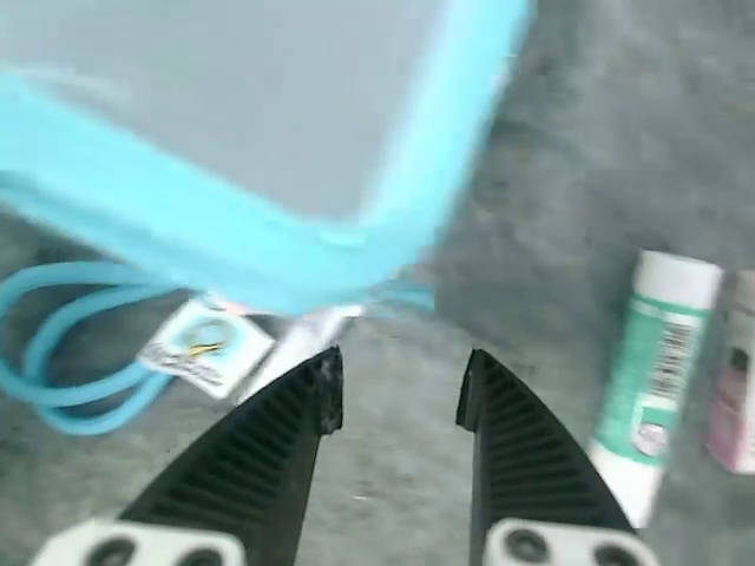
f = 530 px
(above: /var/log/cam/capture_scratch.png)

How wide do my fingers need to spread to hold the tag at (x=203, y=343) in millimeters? 29 mm
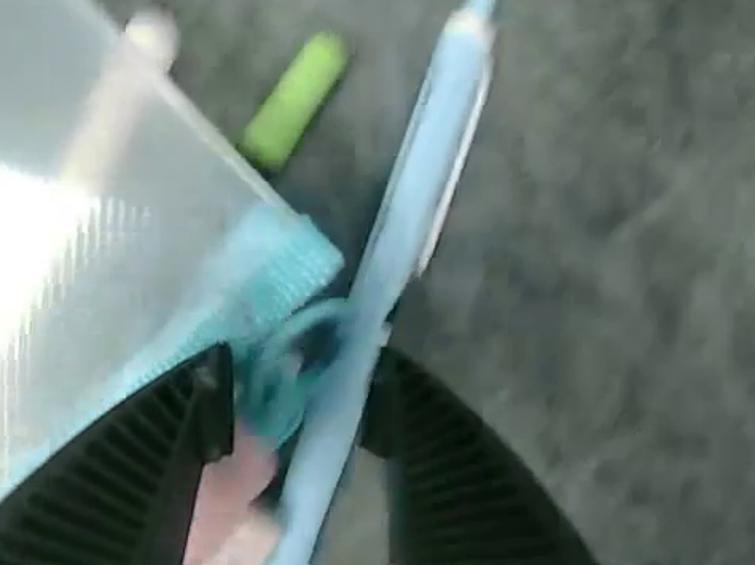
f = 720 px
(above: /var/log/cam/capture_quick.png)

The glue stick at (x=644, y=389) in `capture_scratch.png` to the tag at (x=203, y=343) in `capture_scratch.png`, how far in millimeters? 128 mm
